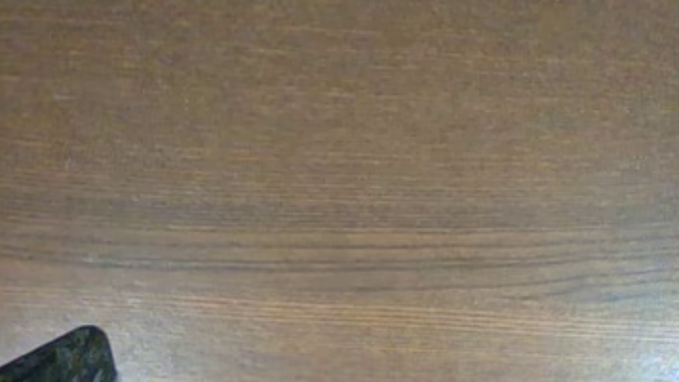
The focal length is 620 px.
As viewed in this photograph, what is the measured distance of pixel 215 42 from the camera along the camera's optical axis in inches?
11.76

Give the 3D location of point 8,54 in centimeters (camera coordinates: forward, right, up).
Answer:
(31.3, -15.7, 6.6)

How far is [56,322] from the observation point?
1.084 ft

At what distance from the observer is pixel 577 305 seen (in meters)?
0.295

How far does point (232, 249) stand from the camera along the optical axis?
31.3 cm

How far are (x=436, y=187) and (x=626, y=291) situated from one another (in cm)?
10.7

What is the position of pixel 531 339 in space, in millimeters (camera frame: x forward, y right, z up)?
(301, 95, -73)

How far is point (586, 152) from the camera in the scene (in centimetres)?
28.4

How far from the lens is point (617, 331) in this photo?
29.5 cm

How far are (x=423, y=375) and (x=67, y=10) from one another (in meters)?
0.246

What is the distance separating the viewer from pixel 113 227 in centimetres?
31.9

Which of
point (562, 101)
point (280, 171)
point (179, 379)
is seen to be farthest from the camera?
point (179, 379)

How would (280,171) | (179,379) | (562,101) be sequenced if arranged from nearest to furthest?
(562,101) → (280,171) → (179,379)

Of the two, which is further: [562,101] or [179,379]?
[179,379]

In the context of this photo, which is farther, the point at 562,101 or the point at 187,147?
the point at 187,147

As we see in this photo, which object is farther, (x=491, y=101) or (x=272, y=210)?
(x=272, y=210)

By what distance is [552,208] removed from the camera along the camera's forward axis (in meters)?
0.290

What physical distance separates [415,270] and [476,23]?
12.2cm

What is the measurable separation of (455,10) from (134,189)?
17.7 cm

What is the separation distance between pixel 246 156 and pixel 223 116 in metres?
0.022

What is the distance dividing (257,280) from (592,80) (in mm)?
189

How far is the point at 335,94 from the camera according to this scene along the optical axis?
295mm

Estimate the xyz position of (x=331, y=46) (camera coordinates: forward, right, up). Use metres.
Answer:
(0.292, -0.003, 0.068)
